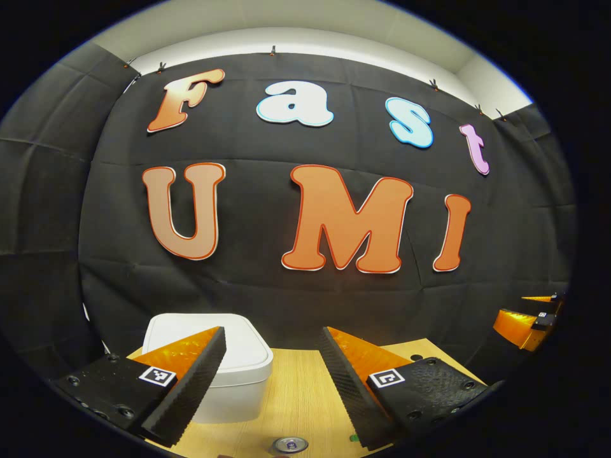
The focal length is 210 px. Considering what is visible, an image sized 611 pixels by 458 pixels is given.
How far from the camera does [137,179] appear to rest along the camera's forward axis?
0.547 meters

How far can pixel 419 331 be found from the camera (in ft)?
2.243

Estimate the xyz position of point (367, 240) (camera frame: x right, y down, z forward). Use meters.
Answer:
(0.189, 0.039, 0.596)

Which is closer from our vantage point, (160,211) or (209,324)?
(209,324)

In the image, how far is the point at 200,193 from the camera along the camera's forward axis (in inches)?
20.21

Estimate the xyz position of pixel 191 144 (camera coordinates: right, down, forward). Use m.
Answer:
(-0.369, -0.332, 0.553)

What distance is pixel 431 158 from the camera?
1.909ft

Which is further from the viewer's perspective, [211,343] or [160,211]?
[160,211]

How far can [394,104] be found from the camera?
0.558m

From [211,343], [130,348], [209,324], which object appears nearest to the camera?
[211,343]

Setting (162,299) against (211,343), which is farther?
(162,299)

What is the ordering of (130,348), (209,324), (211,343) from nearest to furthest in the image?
(211,343), (209,324), (130,348)

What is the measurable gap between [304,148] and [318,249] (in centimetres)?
34.7

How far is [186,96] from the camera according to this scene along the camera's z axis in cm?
54.1

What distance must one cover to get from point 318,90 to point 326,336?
0.789 meters

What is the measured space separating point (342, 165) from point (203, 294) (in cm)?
67.7

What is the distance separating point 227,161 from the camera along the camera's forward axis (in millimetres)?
557

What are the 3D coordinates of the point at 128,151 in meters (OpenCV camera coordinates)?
(-0.683, -0.365, 0.521)

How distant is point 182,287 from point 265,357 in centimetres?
49.7

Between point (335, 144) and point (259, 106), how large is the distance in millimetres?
301

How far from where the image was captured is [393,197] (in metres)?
0.580

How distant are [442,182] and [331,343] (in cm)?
72.7

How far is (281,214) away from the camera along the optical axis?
577 mm
